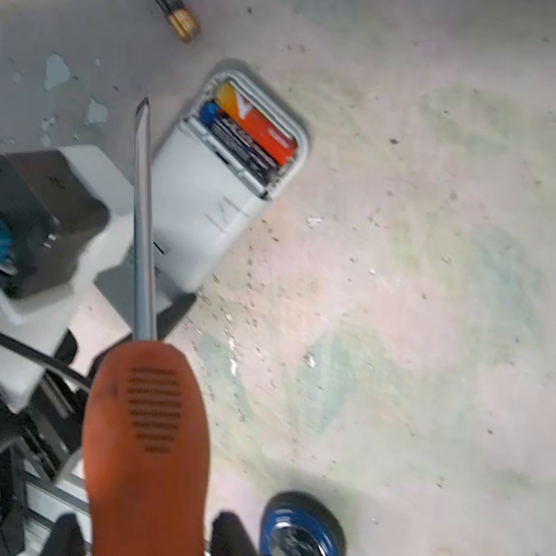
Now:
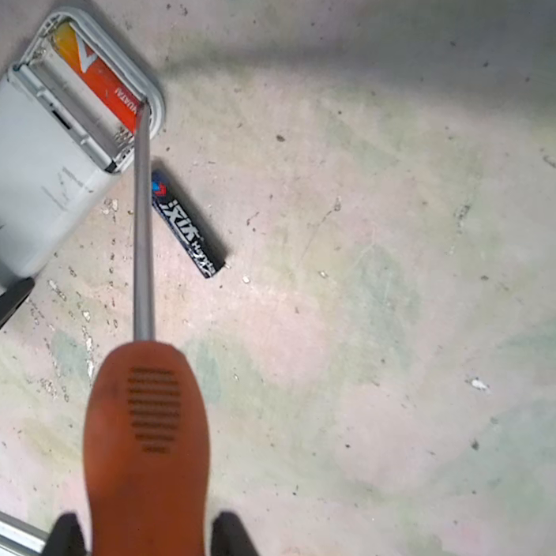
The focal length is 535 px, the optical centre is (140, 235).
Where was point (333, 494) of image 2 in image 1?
[481, 485]
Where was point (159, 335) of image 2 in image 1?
[296, 331]
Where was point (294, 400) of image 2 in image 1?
[431, 387]
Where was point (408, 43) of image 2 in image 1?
[504, 45]
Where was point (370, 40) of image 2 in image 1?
[468, 48]
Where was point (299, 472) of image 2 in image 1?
[443, 463]
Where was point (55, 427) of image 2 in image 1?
hidden
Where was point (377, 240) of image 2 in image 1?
[497, 222]
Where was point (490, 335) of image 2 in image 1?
out of view
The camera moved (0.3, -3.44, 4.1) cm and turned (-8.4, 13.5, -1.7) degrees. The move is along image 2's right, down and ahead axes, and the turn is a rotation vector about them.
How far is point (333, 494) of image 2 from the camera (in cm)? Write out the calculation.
In image 1: (481, 485)
Lens distortion: small, but non-square pixels can throw off triangulation
Depth ≈ 21.8 cm
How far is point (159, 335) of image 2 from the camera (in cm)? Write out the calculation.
In image 1: (296, 331)
Lens distortion: small, but non-square pixels can throw off triangulation
Depth ≈ 22.6 cm
